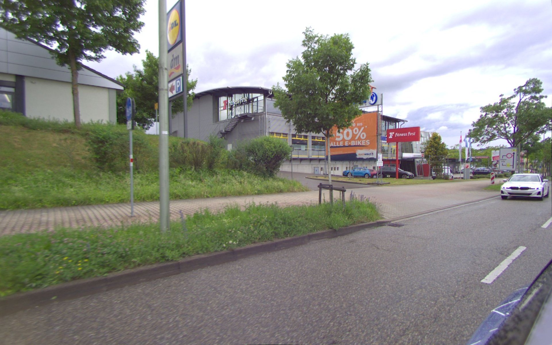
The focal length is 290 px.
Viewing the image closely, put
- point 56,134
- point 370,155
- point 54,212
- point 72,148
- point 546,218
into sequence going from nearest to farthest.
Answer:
point 54,212, point 546,218, point 72,148, point 56,134, point 370,155

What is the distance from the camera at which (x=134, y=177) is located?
41.5ft

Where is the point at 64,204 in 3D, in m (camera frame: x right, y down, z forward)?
(-6.52, 1.07, 8.96)

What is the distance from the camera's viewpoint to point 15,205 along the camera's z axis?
8.22 m

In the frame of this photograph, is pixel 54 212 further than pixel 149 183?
No

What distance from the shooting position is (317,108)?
7892mm

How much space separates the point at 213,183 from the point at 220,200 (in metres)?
2.38

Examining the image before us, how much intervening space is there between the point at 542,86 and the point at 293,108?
95.2ft

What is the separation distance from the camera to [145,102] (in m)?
23.8

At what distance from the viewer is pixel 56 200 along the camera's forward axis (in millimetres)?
8903

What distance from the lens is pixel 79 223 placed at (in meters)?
6.65

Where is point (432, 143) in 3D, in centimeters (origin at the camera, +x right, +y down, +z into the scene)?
(2006, -309, 3570)

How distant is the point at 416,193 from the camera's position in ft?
54.2

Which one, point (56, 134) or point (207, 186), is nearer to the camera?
point (207, 186)

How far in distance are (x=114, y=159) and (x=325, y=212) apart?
9673 millimetres

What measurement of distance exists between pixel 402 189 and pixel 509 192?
5.50m

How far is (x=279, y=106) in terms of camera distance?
8135mm

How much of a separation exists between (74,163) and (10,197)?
423 centimetres

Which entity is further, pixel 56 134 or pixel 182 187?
pixel 56 134

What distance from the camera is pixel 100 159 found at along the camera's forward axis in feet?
40.3

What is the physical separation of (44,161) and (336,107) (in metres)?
11.8

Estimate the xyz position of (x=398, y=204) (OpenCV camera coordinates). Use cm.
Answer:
(522, 142, 1180)

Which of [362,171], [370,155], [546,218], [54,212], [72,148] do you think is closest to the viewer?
[54,212]
